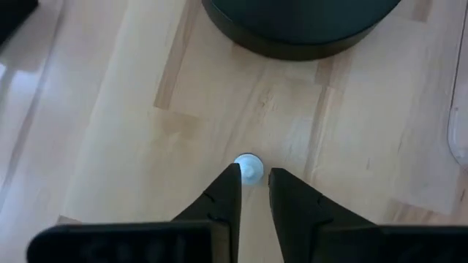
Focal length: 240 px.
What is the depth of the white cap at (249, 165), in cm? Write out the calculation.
True span ~ 2.3 cm
Edges: (245, 153), (256, 184)
Span in the image = sqrt((256 - 245)**2 + (184 - 153)**2) = 33 px
Distance = focal length * true span / span in the image = 240 * 2.3 / 33 = 16.7 cm
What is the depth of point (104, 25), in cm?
17.8
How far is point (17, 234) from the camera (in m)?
0.171
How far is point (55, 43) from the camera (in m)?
0.179
